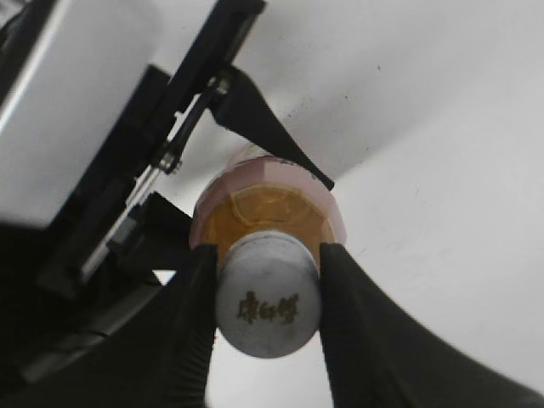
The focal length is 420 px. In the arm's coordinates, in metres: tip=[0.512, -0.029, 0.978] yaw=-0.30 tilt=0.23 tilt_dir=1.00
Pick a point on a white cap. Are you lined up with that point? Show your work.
White cap: pixel (268, 293)
Going straight down, the gripper lands at: (270, 276)
Gap right in the picture ≈ -0.002 m
Gap up in the picture ≈ 0.003 m
Picture right, in the arm's axes = (cos(yaw), sin(yaw)) = (cos(-0.30), sin(-0.30)) = (0.955, -0.296)
Picture up, in the arm's axes = (-sin(yaw), cos(yaw)) = (0.296, 0.955)
Move = gap right · picture right + gap up · picture up = -0.002 · (0.955, -0.296) + 0.003 · (0.296, 0.955) = (-0.001, 0.003) m
Target = tip + move = (0.512, -0.029) + (-0.001, 0.003) = (0.511, -0.026) m
Length of the move = √((-0.001)² + 0.003²) = 0.003 m
Lined up (within 0.02 m)? 0.003 < 0.02, so yes
